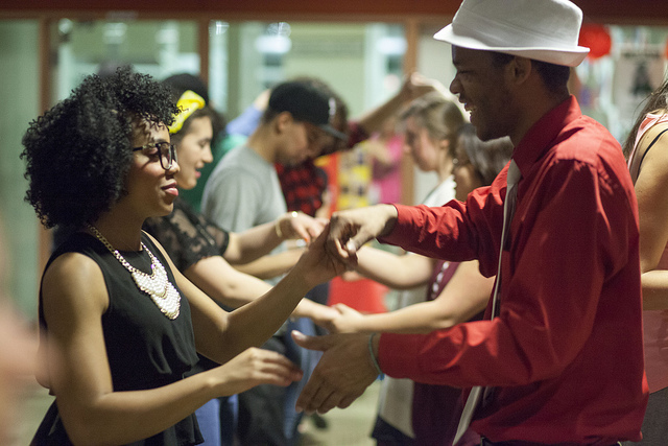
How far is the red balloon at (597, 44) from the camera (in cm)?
557.4
